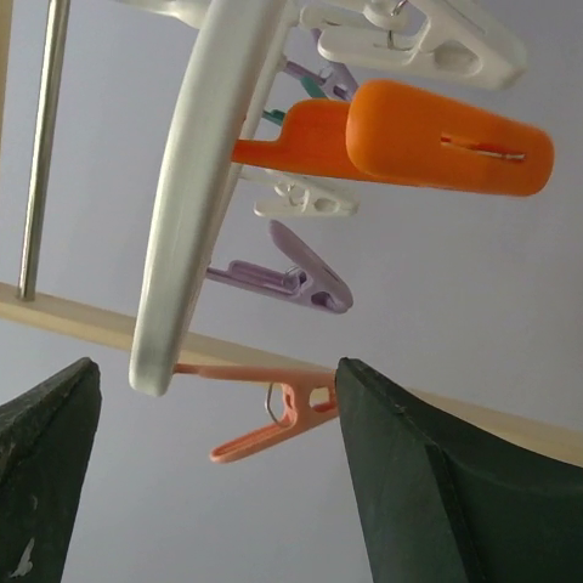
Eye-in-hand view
Does the orange clip at <304, 415> lie closer than 2 cm to the tips of the claw?
[A] No
[B] Yes

[A]

